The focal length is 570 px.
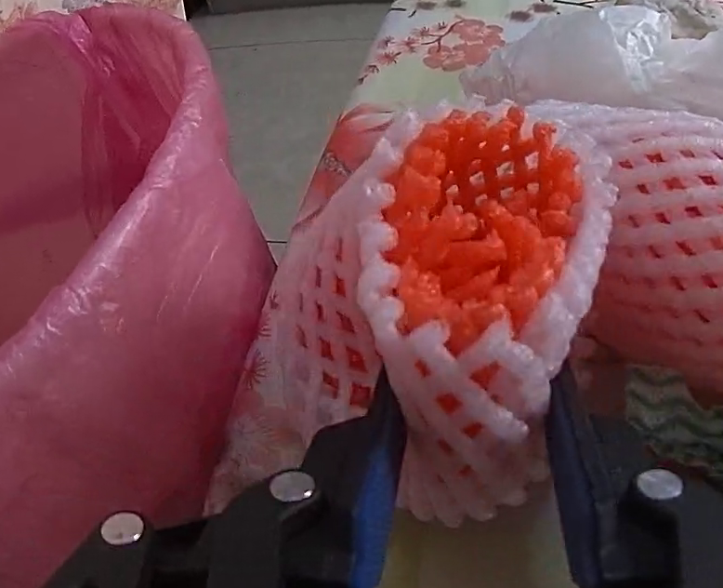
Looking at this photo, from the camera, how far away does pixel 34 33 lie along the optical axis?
0.709 ft

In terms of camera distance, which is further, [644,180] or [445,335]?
[644,180]

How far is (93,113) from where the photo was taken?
247 mm

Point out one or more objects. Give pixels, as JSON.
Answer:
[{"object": "crumpled clear plastic bag", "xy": [666, 64]}]

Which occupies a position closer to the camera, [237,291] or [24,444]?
[24,444]

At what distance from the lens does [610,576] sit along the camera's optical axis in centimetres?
6.3

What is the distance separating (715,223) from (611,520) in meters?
0.070

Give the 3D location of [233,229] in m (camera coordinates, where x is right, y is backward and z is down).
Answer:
(-0.041, -0.178, -0.020)

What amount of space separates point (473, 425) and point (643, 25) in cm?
15.2

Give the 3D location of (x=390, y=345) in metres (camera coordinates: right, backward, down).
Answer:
(0.005, -0.095, 0.009)

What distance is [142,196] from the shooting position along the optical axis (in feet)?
0.403

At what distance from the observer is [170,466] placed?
0.152 meters

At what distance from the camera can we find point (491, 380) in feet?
0.308

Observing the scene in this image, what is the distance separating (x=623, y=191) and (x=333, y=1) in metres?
1.791

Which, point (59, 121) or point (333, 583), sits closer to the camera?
point (333, 583)

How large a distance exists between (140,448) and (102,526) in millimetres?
65

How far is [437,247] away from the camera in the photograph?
0.099 meters

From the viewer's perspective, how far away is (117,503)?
141 mm
